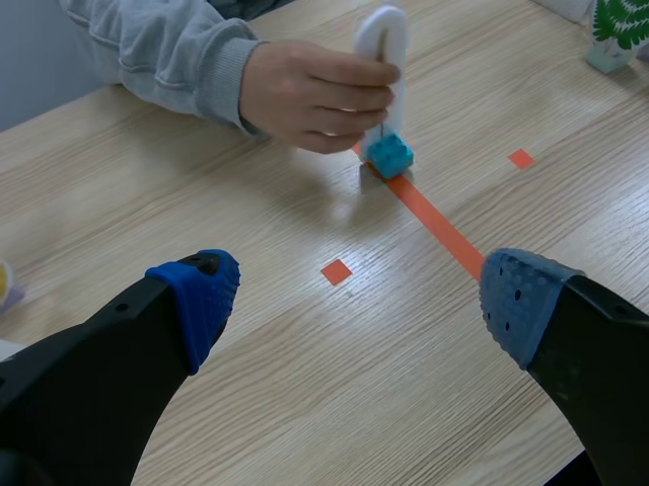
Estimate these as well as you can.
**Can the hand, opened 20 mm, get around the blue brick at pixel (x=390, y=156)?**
no

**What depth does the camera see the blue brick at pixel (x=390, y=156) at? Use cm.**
37.4 cm, roughly.

